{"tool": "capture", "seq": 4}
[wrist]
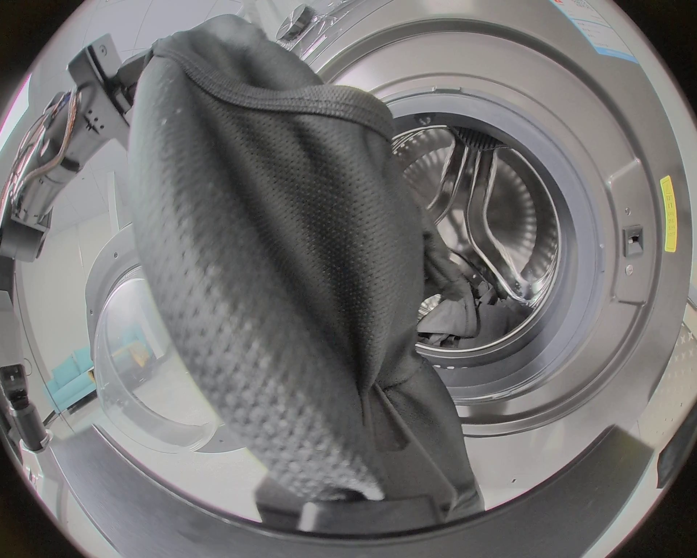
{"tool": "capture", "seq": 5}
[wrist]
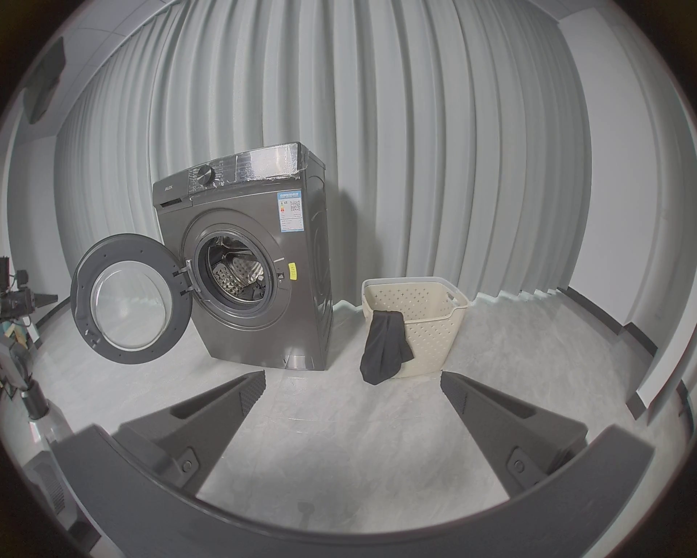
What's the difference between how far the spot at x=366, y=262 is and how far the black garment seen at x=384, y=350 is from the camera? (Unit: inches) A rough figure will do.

22

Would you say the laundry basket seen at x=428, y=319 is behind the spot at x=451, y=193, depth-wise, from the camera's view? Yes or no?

No.

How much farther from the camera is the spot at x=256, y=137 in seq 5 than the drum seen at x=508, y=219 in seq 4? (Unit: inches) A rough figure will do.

21

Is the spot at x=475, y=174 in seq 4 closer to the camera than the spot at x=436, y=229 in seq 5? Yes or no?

Yes.

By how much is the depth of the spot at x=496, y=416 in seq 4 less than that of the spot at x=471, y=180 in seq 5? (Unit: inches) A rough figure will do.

29

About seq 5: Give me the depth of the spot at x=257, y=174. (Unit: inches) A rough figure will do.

17

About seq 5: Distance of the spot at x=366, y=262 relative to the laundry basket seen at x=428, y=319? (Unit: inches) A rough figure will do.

24

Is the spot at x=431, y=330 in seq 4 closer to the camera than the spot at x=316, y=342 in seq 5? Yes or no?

Yes.

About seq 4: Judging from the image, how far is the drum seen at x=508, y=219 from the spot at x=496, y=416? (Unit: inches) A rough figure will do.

14

